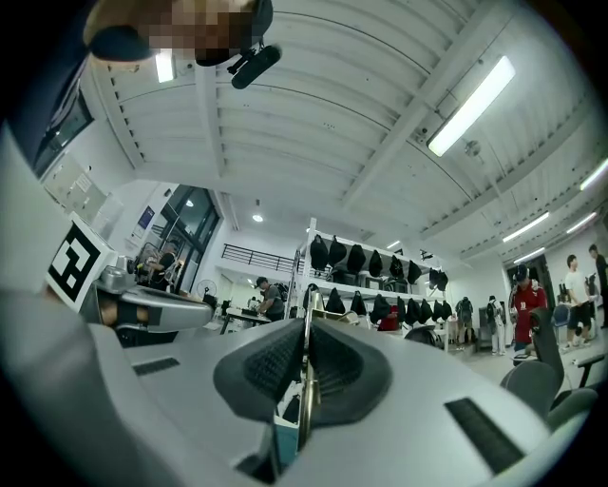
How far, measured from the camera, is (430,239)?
2658mm

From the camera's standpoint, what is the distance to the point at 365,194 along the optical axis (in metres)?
2.109

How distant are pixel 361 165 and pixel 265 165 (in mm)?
1323

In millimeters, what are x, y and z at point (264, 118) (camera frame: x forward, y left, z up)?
(1266, 455, 1427)

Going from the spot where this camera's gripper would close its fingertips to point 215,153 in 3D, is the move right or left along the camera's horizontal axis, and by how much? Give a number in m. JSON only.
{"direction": "left", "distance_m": 1.153}

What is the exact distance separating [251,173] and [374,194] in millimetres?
1963

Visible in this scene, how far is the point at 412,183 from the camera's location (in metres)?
1.702

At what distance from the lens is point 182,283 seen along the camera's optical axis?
173.19 inches

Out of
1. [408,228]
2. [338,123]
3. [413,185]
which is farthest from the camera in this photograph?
[408,228]

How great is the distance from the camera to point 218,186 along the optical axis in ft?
6.431

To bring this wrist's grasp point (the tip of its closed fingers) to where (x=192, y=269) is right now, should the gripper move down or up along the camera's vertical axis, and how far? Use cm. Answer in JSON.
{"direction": "down", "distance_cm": 93.1}

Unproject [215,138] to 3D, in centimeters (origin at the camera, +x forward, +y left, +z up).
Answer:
(135.0, 110.7, 132.1)

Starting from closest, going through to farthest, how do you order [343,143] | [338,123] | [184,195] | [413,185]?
[338,123]
[343,143]
[413,185]
[184,195]

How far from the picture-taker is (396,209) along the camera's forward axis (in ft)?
7.406

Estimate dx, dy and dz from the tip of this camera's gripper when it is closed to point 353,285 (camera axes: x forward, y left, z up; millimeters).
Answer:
(1247, -489, -344)

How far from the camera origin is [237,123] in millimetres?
1304

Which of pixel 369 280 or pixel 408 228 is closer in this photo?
pixel 369 280

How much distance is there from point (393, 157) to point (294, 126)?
124.4 centimetres

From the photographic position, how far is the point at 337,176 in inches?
75.06

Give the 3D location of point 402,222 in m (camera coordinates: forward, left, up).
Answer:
(2.513, -1.926, 0.469)

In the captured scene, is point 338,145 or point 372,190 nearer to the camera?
point 338,145

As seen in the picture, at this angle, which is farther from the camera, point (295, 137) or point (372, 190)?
point (372, 190)

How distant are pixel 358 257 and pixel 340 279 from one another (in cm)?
30.1

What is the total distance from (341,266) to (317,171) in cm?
135.3

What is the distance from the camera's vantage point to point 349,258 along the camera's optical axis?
48.60 inches

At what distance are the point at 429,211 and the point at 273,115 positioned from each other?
113.07 inches

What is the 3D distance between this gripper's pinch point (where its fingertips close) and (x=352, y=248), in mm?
1222
